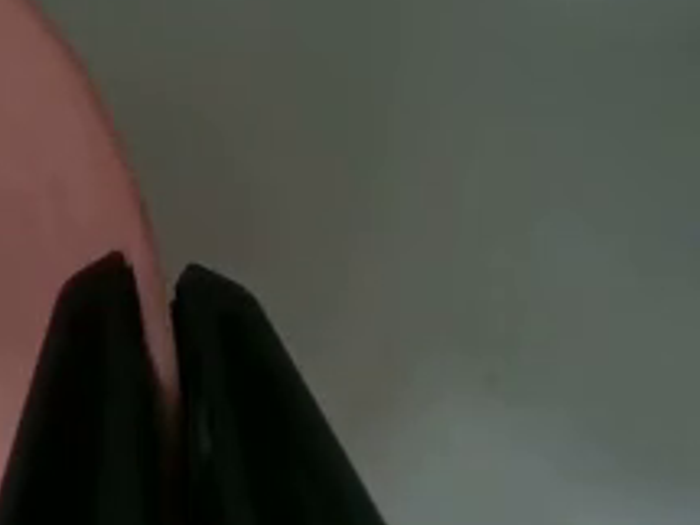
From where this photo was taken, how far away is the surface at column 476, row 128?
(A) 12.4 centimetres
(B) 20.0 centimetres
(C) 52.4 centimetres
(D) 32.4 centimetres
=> B
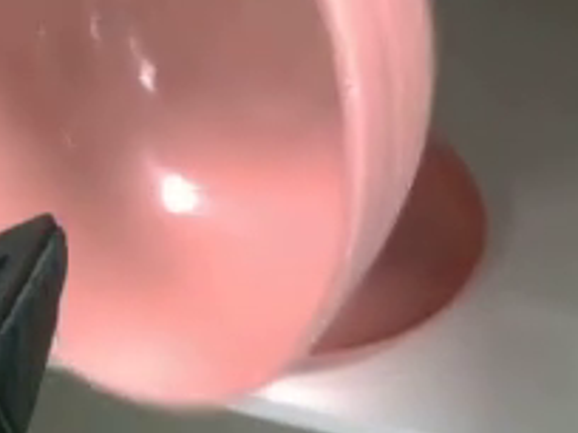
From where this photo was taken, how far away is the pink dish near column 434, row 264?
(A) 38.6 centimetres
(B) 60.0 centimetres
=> A
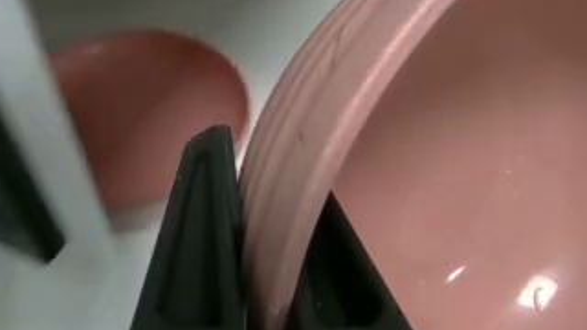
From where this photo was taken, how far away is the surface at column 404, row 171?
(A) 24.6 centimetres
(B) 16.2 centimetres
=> B
